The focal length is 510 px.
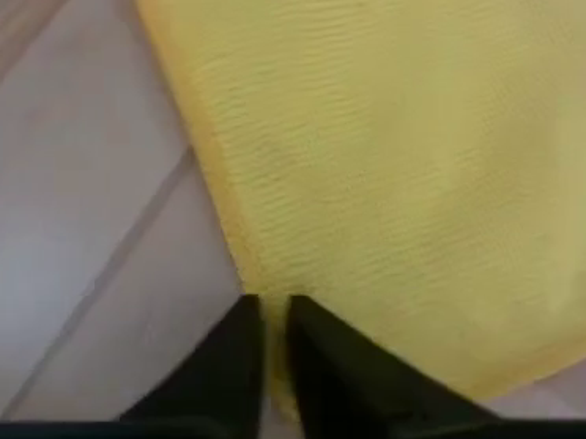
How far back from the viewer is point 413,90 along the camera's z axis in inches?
4.37

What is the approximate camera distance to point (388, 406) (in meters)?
0.063

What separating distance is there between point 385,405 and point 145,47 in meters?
0.072

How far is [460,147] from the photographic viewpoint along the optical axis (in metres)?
0.112

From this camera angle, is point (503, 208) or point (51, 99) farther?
point (503, 208)

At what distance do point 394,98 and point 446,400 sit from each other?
65 mm

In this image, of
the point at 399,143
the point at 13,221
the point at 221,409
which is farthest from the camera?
the point at 399,143

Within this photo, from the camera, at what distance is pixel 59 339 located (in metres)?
0.079

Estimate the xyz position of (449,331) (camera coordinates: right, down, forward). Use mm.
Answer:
(31, 22, 107)

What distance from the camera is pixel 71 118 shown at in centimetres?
8.6

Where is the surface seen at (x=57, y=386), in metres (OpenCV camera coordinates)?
(-0.038, 0.027, 0.078)

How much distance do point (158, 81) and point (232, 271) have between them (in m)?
0.037

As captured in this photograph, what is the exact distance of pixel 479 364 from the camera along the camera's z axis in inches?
4.22

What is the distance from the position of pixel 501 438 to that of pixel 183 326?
2.25 inches

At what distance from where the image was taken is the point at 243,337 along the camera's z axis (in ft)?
0.269

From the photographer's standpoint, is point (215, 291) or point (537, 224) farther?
point (537, 224)

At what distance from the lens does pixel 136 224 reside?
86 millimetres

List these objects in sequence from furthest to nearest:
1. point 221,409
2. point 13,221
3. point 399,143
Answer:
point 399,143 > point 13,221 > point 221,409

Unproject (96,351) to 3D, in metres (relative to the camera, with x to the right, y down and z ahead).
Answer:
(-0.032, 0.022, 0.080)

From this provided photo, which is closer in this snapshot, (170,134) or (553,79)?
(170,134)

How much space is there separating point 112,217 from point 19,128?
23 millimetres

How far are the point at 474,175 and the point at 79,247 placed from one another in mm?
80

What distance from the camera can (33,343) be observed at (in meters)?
0.078
